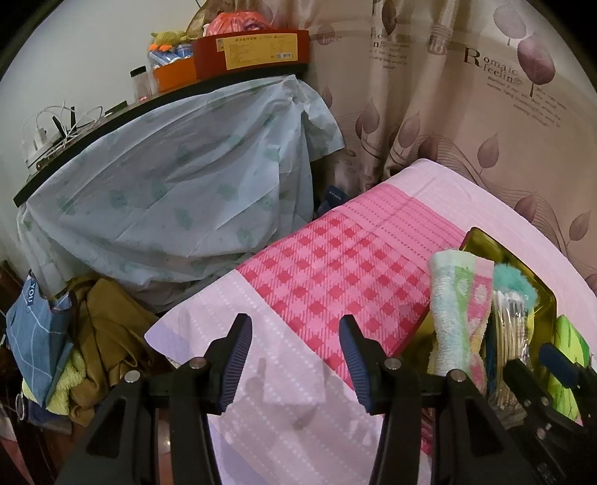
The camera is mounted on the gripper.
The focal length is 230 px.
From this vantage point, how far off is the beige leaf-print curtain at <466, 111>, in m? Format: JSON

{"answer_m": 0.304}

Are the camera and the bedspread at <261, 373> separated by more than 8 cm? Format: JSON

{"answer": true}

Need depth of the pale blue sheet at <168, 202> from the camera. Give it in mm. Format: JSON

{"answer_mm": 522}

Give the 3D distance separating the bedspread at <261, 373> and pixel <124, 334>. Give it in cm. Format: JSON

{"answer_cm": 44.6}

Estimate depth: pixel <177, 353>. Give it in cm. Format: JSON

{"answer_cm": 22.1}

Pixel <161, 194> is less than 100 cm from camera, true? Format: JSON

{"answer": true}

